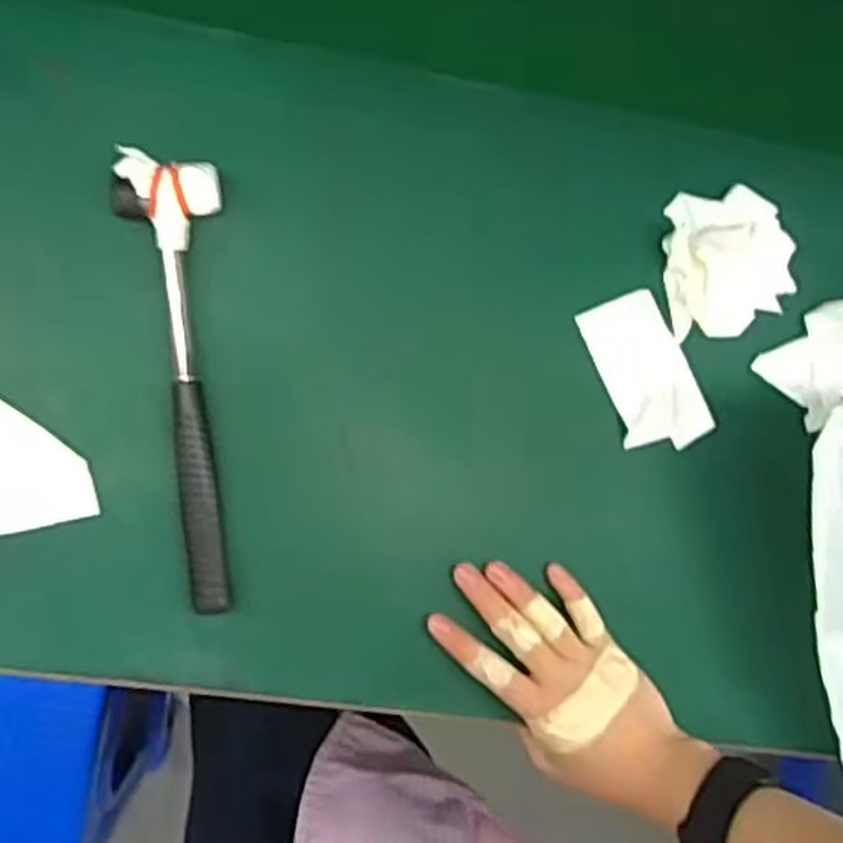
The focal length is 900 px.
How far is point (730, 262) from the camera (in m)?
0.556
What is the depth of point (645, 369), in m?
0.567
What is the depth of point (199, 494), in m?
0.501
